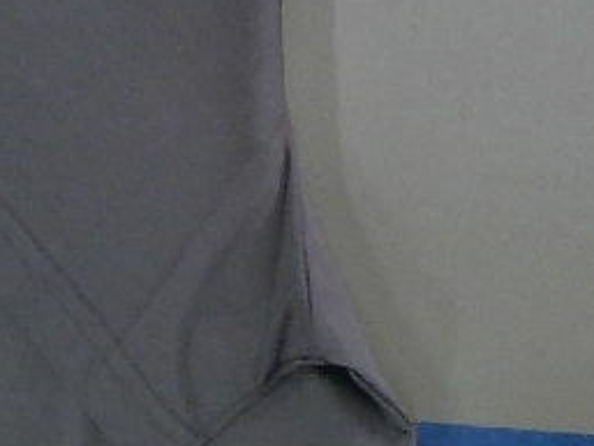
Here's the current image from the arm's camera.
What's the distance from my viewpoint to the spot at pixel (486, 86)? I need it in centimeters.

Looks like 29.9 centimeters.

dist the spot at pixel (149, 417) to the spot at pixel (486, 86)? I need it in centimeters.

Around 14.3 centimeters, point to point.

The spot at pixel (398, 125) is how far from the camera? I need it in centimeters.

Maybe 30.8 centimeters.

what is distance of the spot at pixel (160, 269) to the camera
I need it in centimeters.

It's 33.1 centimeters away.

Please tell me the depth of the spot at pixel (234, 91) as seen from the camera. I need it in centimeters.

32.1 centimeters.

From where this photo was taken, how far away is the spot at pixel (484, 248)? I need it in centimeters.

Maybe 30.4 centimeters.

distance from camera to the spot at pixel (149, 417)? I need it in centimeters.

Depth: 33.7 centimeters.

